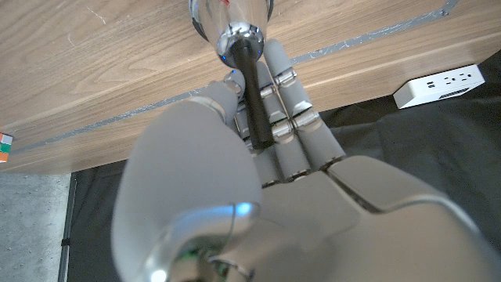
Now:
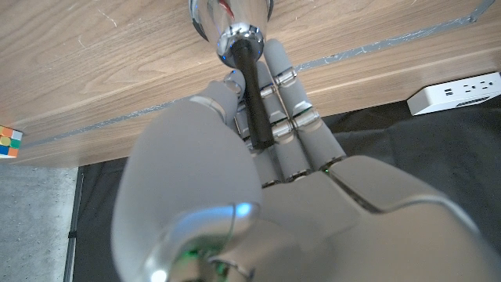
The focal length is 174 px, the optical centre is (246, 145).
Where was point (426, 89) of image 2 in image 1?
[409, 83]
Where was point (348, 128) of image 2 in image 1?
[339, 123]
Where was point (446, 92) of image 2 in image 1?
[428, 85]
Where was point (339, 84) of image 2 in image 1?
[326, 79]
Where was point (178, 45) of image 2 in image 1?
[167, 42]
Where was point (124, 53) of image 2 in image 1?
[113, 51]
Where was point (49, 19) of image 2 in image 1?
[38, 17]
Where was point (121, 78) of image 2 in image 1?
[112, 77]
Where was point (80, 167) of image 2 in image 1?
[72, 173]
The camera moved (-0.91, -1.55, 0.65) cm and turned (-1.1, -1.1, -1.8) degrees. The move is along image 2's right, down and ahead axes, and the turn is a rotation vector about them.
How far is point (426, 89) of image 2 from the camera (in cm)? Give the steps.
Match in image 1: (409, 83)
Lens distortion: small
Without the rotation = (409, 83) rotated by (1.1, 1.1, 1.8) degrees = (419, 83)
Shift in x = 419 − 426 = -7 px, too small to triangulate
Depth ≈ 41.5 cm
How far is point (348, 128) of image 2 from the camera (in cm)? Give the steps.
Match in image 1: (339, 123)
Lens distortion: small
Without the rotation = (339, 123) rotated by (1.1, 1.1, 1.8) degrees = (344, 122)
Shift in y = 122 − 128 = -6 px, too small to triangulate
Depth ≈ 51.2 cm
